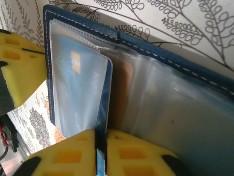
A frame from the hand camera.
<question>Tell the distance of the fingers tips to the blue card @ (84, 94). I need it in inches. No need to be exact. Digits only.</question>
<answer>1</answer>
